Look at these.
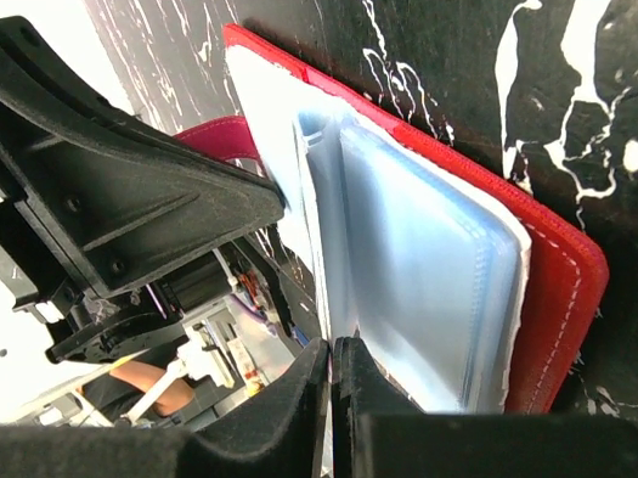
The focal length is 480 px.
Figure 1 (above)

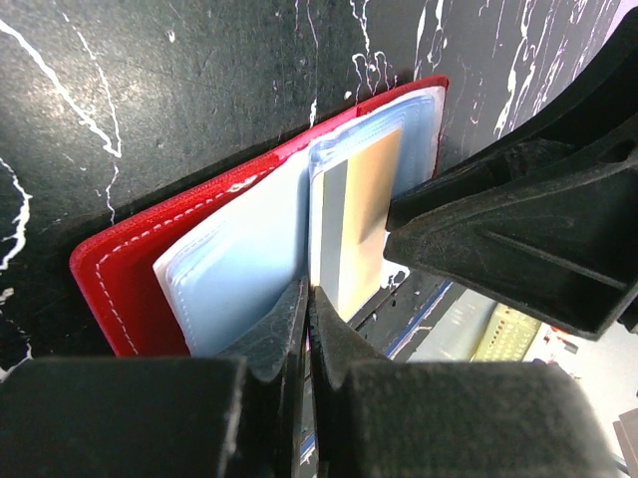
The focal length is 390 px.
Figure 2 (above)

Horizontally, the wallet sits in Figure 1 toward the right.
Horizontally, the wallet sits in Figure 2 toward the left.
